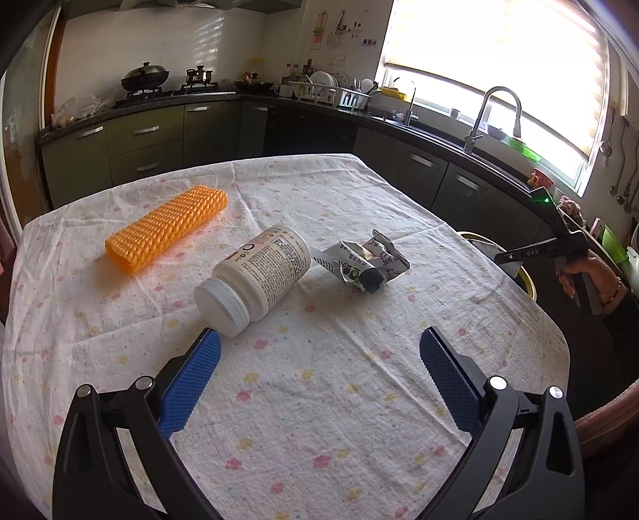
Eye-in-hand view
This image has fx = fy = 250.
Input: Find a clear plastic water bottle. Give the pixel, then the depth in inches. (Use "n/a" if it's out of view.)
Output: n/a
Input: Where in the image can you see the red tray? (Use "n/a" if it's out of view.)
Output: n/a
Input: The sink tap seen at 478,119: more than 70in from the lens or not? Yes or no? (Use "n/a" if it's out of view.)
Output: No.
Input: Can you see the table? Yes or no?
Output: Yes.
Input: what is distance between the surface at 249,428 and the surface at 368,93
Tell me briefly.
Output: Roughly 63.8in in a straight line.
